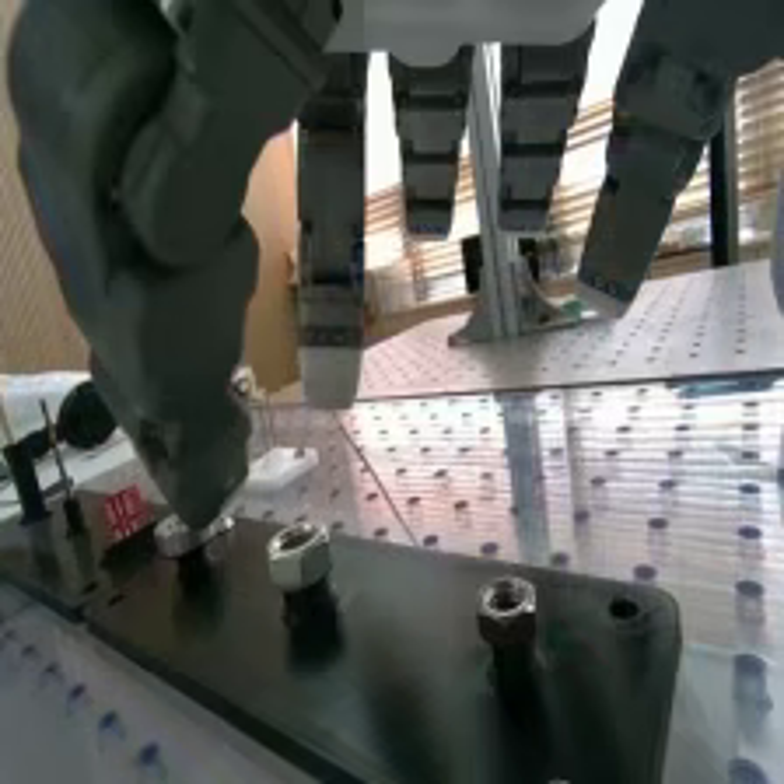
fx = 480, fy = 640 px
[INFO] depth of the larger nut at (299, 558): 0.145 m
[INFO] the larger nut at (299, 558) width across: 0.018 m
